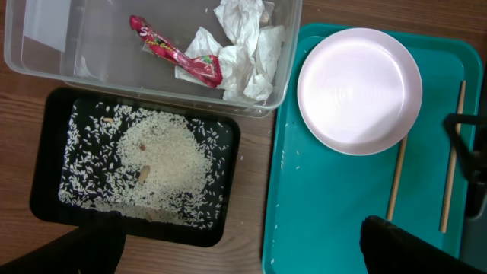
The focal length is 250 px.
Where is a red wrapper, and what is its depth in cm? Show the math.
Position in the image: (202, 65)
Endpoints: (130, 23), (222, 77)
Size in the image = √((222 − 130)² + (77 − 23)²) = 107 px
Real size ≈ 13.4 cm
Depth = focal length × real size ÷ size in the image = 250 × 13.4 ÷ 107 = 31.3 cm
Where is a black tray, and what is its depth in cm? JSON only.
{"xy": [51, 210], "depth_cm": 37.0}
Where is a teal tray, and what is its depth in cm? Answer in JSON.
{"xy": [327, 193], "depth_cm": 38.5}
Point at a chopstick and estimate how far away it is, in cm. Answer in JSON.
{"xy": [447, 198], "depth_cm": 38.6}
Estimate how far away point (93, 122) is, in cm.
37.3
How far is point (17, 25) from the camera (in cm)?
28.1
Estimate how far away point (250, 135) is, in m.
0.383
